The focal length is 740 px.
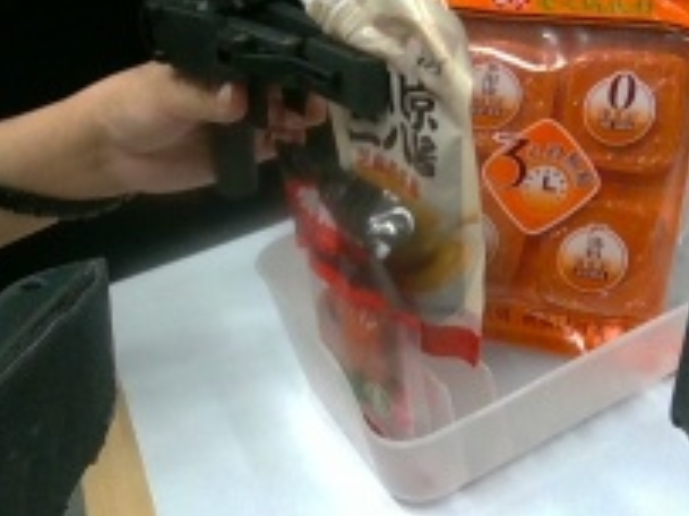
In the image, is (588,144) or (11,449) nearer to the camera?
(11,449)

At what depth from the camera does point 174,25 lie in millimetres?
333

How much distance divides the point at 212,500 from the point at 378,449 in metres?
0.107

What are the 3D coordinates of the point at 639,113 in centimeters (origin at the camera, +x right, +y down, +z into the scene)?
(15.2, -7.4, 38.7)

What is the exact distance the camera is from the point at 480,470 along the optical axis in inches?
13.63

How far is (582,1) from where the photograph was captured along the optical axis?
396 mm

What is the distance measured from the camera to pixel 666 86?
38.4 centimetres

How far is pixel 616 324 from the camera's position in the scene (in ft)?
1.324

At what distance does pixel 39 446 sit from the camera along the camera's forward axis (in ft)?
0.235

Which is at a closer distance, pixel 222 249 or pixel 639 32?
pixel 639 32

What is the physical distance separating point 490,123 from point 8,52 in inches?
32.23

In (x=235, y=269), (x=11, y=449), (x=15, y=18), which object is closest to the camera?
(x=11, y=449)

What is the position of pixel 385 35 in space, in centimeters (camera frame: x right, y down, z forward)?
(1.5, -8.4, 28.3)

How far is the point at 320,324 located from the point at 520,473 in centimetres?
12.1

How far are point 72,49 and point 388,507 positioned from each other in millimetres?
878

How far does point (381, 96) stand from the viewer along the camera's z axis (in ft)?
0.968

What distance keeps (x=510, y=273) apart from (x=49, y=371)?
36.2 centimetres

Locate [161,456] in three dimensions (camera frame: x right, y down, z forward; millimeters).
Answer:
(-104, 113, 415)

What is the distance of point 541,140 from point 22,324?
1.190ft

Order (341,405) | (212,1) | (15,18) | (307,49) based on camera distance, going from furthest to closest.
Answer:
(15,18) → (341,405) → (212,1) → (307,49)

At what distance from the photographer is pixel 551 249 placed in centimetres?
40.4

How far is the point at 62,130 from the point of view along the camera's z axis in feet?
1.301
